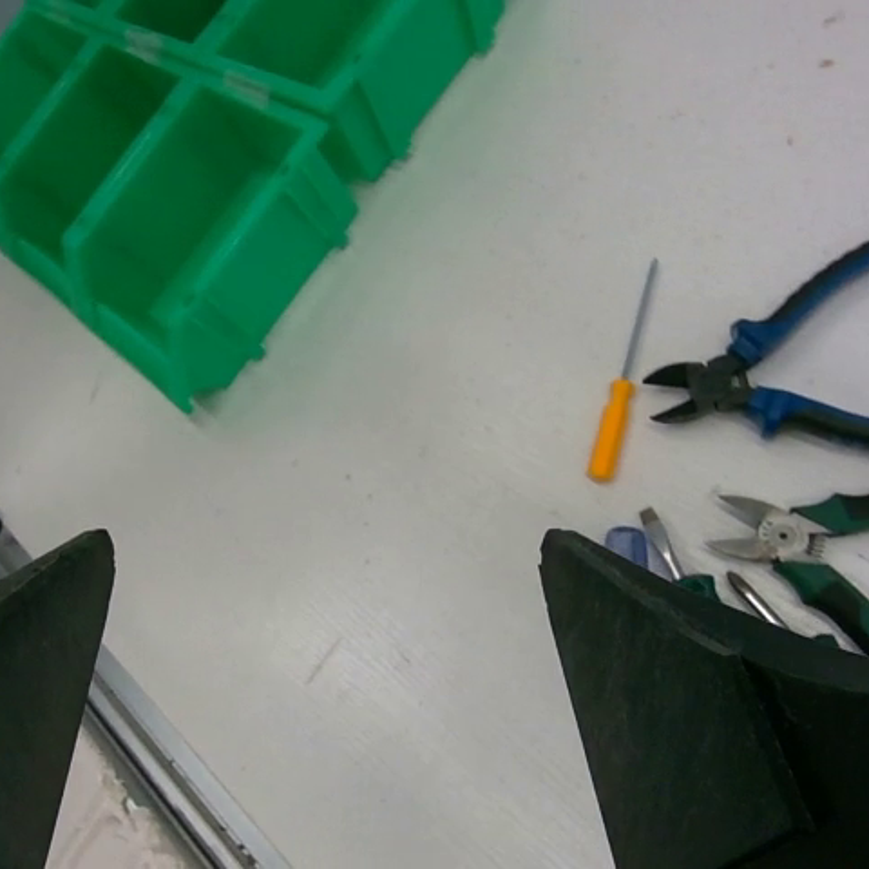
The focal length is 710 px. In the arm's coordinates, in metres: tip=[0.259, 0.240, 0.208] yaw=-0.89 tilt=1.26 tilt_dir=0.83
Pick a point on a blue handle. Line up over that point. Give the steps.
Blue handle: at (777, 408)
Going straight down, the gripper lands at: (529, 646)
Error right in the picture ≈ 0.119 m
Error up in the picture ≈ 0.088 m
Picture right, in the arm's axes = (cos(yaw), sin(yaw)) = (cos(-0.89), sin(-0.89)) = (0.629, -0.777)
Picture up, in the arm's axes = (-sin(yaw), cos(yaw)) = (0.777, 0.629)
Move = error right × picture right + error up × picture up = 0.119 × (0.629, -0.777) + 0.088 × (0.777, 0.629) = (0.143, -0.037) m
New position = tip + move = (0.259, 0.240) + (0.143, -0.037) = (0.402, 0.203) m
Distance to move = √(0.143² + (-0.037)²) = 0.148 m
Lined up already (within 0.02 m)? 0.148 ≥ 0.02, so no
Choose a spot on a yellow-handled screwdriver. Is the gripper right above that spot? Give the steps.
Yellow-handled screwdriver: at (616, 417)
Going straight down, the gripper lands at: (529, 646)
Error right in the picture ≈ 0.054 m
Error up in the picture ≈ 0.102 m
Picture right, in the arm's axes = (cos(yaw), sin(yaw)) = (cos(-0.89), sin(-0.89)) = (0.629, -0.777)
Picture up, in the arm's axes = (-sin(yaw), cos(yaw)) = (0.777, 0.629)
Move = error right × picture right + error up × picture up = 0.054 × (0.629, -0.777) + 0.102 × (0.777, 0.629) = (0.113, 0.022) m
New position = tip + move = (0.259, 0.240) + (0.113, 0.022) = (0.372, 0.262) m
Distance to move = √(0.113² + 0.022²) = 0.115 m
Lined up (within 0.02 m)? 0.115 ≥ 0.02, so no
